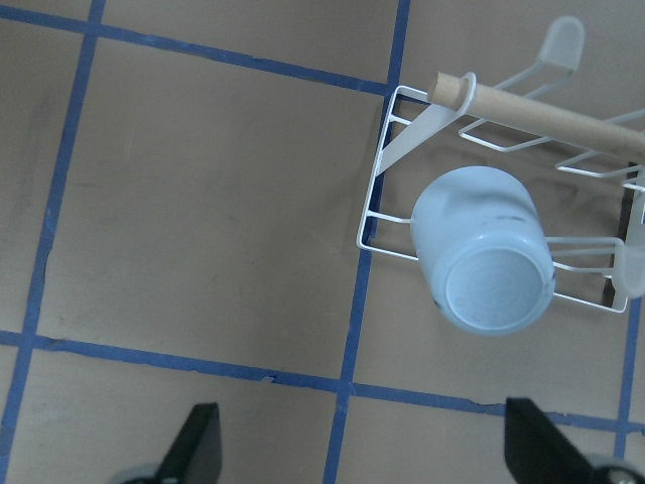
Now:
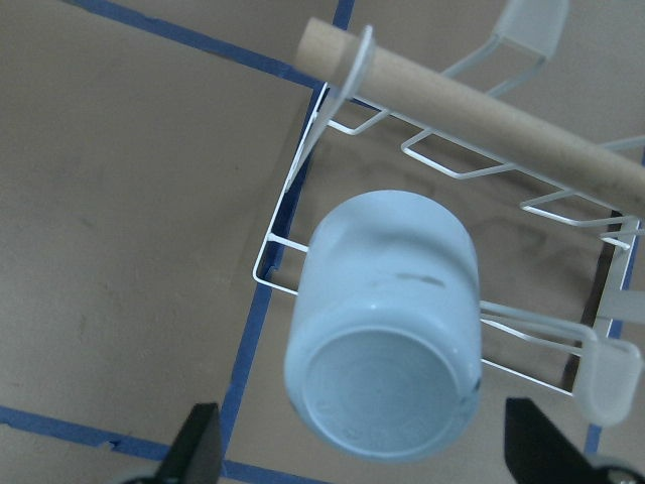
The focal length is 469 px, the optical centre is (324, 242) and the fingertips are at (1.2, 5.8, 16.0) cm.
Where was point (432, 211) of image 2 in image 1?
[506, 178]
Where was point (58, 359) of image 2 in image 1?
[225, 319]
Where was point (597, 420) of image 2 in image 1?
[629, 294]
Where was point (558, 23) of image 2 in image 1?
[579, 47]
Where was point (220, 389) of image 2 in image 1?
[343, 331]
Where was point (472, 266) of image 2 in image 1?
[535, 211]
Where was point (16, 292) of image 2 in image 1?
[190, 274]
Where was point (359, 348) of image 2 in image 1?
[480, 262]
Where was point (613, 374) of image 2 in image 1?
[636, 265]
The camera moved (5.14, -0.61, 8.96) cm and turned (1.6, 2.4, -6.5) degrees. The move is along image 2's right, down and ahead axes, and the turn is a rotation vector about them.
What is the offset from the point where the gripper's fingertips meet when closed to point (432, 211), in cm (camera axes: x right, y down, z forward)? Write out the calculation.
Match in image 1: (506, 178)
Lens distortion: small
Corrected for the turn = (506, 178) rotated by (-1.6, -2.4, 6.5) degrees = (489, 212)
Parallax in x = 489 - 432 = 57 px
Pixels from centre = 489 - 324 = 165 px
Depth = (focal length * move right - pixels from centre * move ahead) / parallax = (469 * 5.14 - 165 * 8.96) / 57 = (2410.66 - 1478.4) / 57 = 932.26 / 57 = 16.4 cm
Right of the camera = (x - centre x) * depth / focal length = (432 - 324) * 16.4 / 469 = 3.8 cm
Down from the camera = (y - centre y) * depth / focal length = (211 - 242) * 16.4 / 469 = -1.1 cm
From the fingertips = (right, down, depth) - fingertips = (3.8, -1.1, 16.4) - (1.2, 5.8, 16.0) = (2.6, -6.9, 0.4) cm
Between the fingers? no
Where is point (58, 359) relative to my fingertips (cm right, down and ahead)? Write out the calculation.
Match in image 1: (225, 319)
Lens distortion: small
Corrected for the turn = (225, 319) rotated by (-1.6, -2.4, 6.5) degrees = (195, 320)
Parallax in x = 195 - 58 = 137 px
Pixels from centre = 195 - 324 = -129 px
Depth = (focal length * move right - pixels from centre * move ahead) / parallax = (469 * 5.14 - (-129) * 8.96) / 137 = (2410.66 - (-1155.84)) / 137 = 3566.5 / 137 = 26.0 cm
Right of the camera = (x - centre x) * depth / focal length = (58 - 324) * 26.0 / 469 = -14.7 cm
Down from the camera = (y - centre y) * depth / focal length = (359 - 242) * 26.0 / 469 = 6.5 cm
From the fingertips = (right, down, depth) - fingertips = (-14.7, 6.5, 26.0) - (1.2, 5.8, 16.0) = (-15.9, 0.7, 10.0) cm
Between the fingers? no
